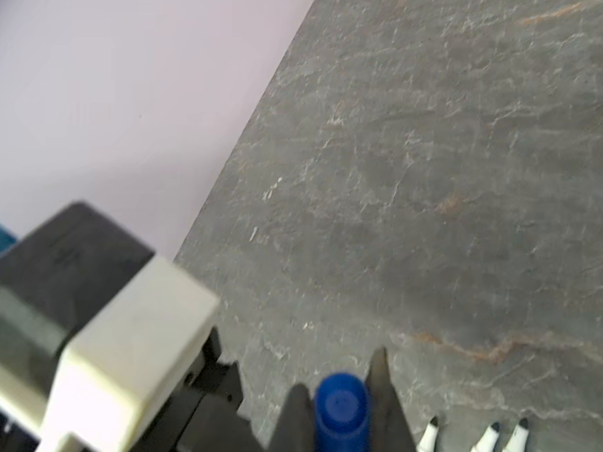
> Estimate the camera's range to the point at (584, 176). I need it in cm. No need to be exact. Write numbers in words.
twenty-nine centimetres
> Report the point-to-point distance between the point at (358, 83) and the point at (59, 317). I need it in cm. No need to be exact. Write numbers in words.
forty-seven centimetres
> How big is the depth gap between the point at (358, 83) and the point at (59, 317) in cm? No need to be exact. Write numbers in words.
forty-two centimetres
